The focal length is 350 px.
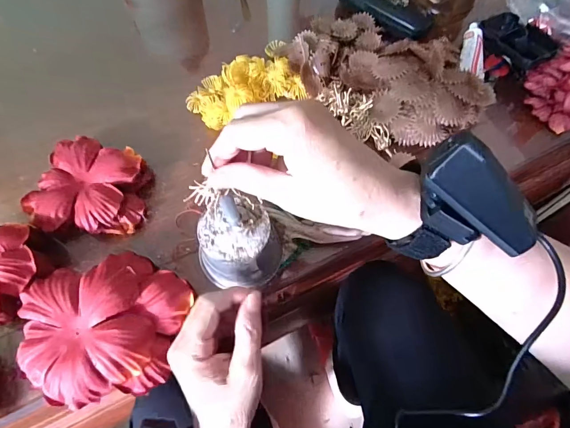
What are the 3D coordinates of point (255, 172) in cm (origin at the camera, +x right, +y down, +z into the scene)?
(-2.0, -2.8, 23.4)

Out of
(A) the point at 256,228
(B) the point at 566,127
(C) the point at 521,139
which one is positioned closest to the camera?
(A) the point at 256,228

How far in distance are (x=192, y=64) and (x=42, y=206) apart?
19.07 inches

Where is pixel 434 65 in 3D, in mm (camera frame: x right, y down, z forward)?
(184, -183, 434)

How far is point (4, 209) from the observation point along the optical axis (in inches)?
15.90

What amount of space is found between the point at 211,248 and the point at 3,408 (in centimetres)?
24.2

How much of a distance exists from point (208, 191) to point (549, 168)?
70.4 centimetres

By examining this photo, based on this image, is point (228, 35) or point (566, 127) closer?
point (566, 127)

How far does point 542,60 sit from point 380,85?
8.47 inches

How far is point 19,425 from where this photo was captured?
479 mm

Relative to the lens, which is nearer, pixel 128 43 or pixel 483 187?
pixel 483 187

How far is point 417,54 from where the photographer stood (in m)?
0.471

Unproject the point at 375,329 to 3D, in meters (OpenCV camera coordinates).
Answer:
(0.111, 0.142, 0.432)

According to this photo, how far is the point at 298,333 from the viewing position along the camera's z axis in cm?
83.2

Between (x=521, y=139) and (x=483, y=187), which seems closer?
(x=483, y=187)

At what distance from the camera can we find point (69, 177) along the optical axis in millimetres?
403

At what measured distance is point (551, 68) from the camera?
469 millimetres

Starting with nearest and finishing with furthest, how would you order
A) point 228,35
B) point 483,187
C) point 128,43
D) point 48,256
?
point 483,187, point 48,256, point 128,43, point 228,35

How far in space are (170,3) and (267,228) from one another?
1.871ft

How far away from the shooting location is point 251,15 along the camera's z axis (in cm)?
73.9

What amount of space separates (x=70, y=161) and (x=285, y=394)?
2.211 ft

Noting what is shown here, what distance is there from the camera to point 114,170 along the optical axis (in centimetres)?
40.4

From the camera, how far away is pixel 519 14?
523 millimetres
